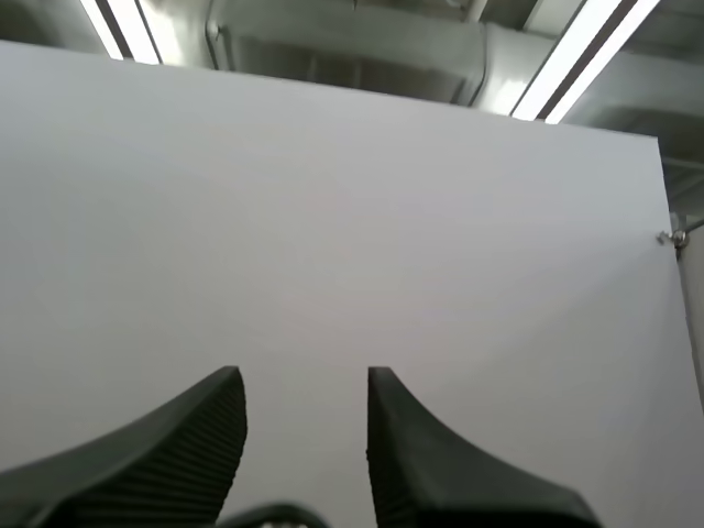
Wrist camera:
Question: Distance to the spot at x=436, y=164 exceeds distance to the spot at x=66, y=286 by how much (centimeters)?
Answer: ~8.6 centimetres

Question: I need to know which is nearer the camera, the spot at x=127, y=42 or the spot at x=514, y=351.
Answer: The spot at x=514, y=351

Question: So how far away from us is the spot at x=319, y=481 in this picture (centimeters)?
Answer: ~40.2 centimetres

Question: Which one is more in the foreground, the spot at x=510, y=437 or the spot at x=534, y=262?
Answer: The spot at x=510, y=437

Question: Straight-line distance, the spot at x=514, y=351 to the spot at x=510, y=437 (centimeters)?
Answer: ~8.8 centimetres

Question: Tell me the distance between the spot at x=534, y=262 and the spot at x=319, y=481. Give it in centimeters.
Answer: ~33.8 centimetres

